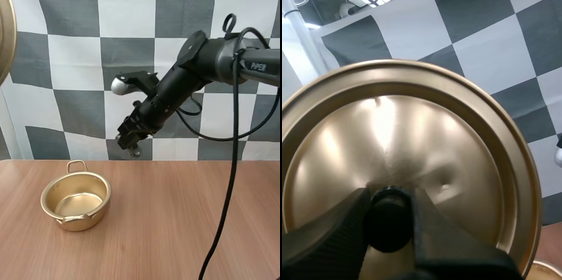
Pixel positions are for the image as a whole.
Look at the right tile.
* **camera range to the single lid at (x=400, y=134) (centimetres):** 14.8
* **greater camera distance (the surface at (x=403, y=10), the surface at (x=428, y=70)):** surface at (x=403, y=10)
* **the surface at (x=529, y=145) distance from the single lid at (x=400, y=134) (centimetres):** 54.5
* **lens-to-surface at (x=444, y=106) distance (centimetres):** 15.3
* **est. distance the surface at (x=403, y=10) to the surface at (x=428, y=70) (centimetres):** 49.7
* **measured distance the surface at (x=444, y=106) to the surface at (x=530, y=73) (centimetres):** 50.0
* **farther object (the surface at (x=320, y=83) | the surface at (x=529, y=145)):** surface at (x=529, y=145)
